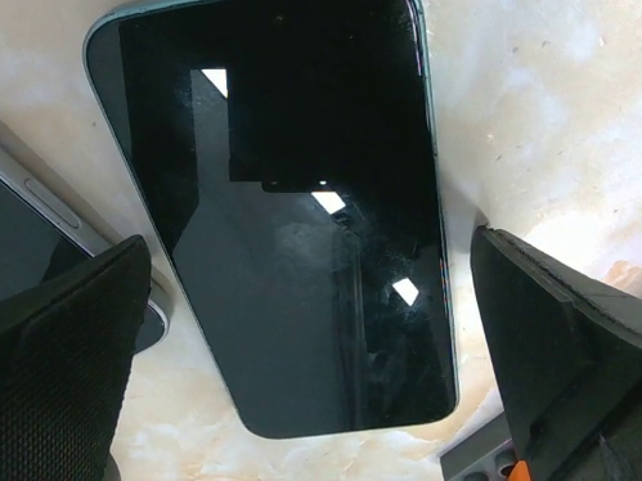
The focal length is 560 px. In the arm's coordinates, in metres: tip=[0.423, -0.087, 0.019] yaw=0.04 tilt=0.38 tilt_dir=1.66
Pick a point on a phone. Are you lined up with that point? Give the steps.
Phone: pixel (261, 85)
Where the gripper would land: (317, 244)
Offset right in the picture ≈ -0.012 m
Offset up in the picture ≈ 0.047 m
Picture right, in the arm's axes = (cos(yaw), sin(yaw)) = (cos(0.04), sin(0.04)) = (0.999, 0.040)
Picture up, in the arm's axes = (-sin(yaw), cos(yaw)) = (-0.040, 0.999)
Move = offset right × picture right + offset up × picture up = -0.012 × (0.999, 0.040) + 0.047 × (-0.040, 0.999) = (-0.014, 0.046) m
New position = tip + move = (0.423, -0.087) + (-0.014, 0.046) = (0.409, -0.041) m
Distance to move = √((-0.014)² + 0.046²) = 0.048 m
Lined up (within 0.02 m)? 0.048 ≥ 0.02, so no
